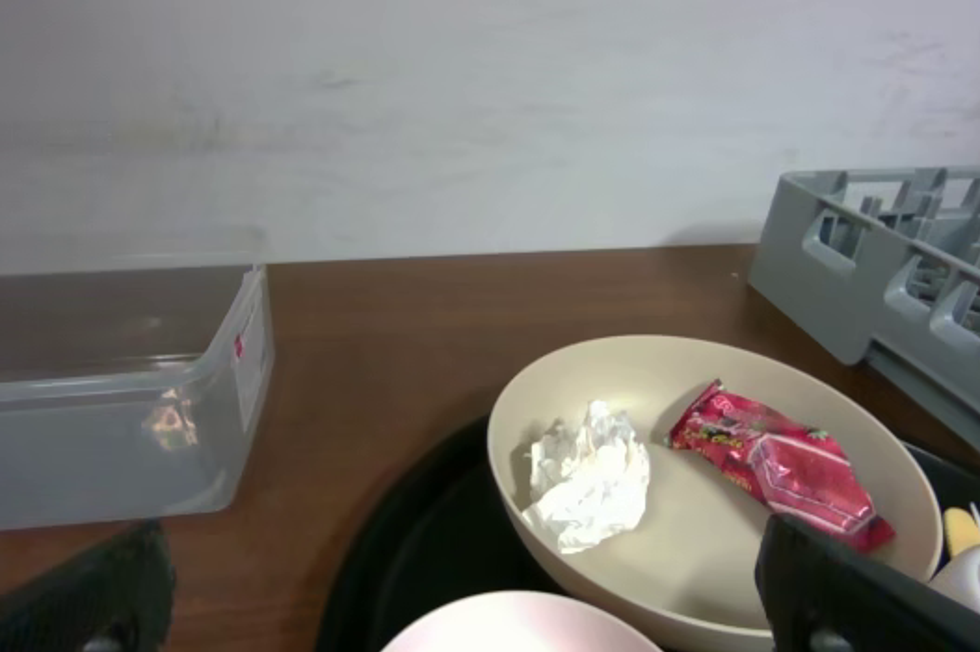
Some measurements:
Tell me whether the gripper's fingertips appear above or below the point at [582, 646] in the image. Above
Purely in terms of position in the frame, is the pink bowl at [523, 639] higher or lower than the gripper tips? Lower
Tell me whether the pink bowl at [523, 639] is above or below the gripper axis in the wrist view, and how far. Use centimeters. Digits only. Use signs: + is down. 12.7
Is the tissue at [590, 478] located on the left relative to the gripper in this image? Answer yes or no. No
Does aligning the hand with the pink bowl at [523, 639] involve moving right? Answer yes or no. Yes
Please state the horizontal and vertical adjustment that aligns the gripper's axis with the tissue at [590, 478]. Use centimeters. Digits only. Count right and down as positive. (5.8, 11.5)
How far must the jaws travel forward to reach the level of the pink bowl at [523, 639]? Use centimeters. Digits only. 7.9
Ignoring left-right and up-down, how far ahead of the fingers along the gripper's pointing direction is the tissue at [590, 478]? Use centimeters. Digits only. 15.7
